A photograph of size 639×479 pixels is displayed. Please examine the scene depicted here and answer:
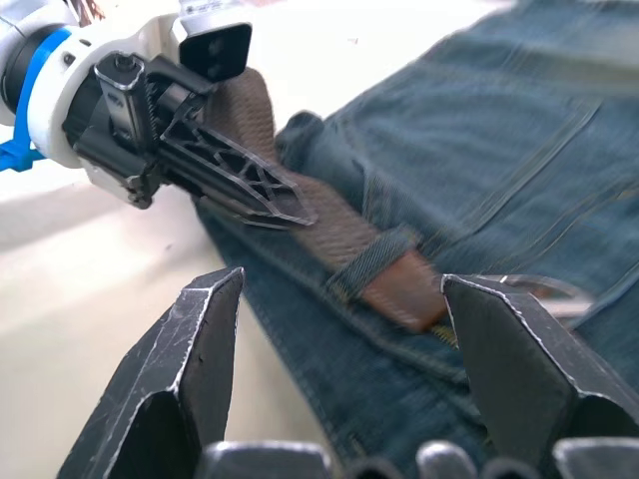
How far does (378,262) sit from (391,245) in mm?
11

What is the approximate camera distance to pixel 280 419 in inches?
5.83

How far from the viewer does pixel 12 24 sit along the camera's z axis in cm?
15.2

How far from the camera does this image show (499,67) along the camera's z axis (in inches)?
12.57

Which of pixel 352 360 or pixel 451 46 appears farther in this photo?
pixel 451 46

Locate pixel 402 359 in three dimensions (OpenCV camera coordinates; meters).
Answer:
(0.030, 0.045, 0.145)

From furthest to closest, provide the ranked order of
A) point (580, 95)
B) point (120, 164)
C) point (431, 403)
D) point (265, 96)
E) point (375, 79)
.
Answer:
point (375, 79)
point (580, 95)
point (265, 96)
point (120, 164)
point (431, 403)

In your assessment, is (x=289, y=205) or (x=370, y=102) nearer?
(x=289, y=205)

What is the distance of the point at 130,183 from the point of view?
6.35 inches

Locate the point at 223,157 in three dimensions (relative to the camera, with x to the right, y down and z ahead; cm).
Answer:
(-4.4, -3.6, 17.2)

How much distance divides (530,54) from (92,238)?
36.6 centimetres

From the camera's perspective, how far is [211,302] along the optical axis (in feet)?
0.25

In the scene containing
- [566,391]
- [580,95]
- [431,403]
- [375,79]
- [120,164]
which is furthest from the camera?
[375,79]

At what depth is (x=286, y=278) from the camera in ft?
0.60

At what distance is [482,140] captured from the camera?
9.94 inches

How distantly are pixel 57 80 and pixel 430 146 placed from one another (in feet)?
0.67

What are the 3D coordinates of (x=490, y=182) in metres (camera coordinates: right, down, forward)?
(0.095, -0.032, 0.221)

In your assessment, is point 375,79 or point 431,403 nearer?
point 431,403

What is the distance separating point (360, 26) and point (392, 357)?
1.405 feet

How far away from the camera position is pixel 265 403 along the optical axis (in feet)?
0.50

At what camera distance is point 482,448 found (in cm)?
11.9

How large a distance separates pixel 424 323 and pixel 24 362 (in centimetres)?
18.8

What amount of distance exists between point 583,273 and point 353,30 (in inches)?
15.40
